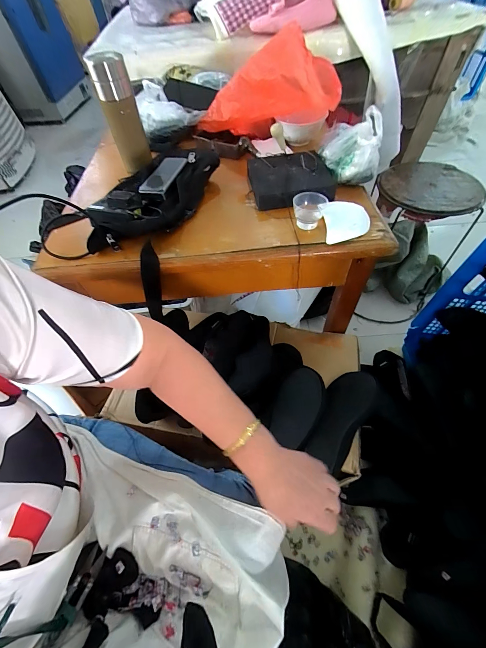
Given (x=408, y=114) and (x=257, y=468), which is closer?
(x=257, y=468)

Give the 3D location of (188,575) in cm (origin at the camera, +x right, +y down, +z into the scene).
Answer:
(-7.0, 32.4, 35.3)

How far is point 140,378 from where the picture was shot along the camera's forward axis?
341 mm

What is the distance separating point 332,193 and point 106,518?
2.058 ft

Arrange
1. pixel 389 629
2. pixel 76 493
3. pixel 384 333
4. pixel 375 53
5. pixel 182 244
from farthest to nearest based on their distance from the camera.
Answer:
pixel 384 333 → pixel 375 53 → pixel 389 629 → pixel 182 244 → pixel 76 493

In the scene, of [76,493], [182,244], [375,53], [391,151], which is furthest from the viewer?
[391,151]

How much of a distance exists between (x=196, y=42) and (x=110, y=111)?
0.361m

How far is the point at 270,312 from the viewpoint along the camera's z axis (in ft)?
3.235

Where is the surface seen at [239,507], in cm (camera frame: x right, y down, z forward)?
(-0.4, 24.2, 36.3)

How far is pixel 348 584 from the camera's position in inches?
23.92

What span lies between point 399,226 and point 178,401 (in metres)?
1.019

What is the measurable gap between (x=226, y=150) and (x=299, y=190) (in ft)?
0.851

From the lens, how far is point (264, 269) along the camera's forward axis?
48.4 centimetres

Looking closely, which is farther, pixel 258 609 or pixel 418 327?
pixel 418 327

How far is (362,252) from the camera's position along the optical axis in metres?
0.467

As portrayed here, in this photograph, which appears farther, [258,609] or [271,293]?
[271,293]

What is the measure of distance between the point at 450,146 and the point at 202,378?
2227 mm

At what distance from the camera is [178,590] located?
0.354 m

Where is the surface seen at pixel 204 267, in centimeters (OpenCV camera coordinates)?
(-6.6, -9.6, 47.1)

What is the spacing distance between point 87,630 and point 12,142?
2627 millimetres

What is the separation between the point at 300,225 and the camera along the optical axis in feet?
1.566

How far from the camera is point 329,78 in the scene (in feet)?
1.781

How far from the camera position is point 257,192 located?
0.498 meters
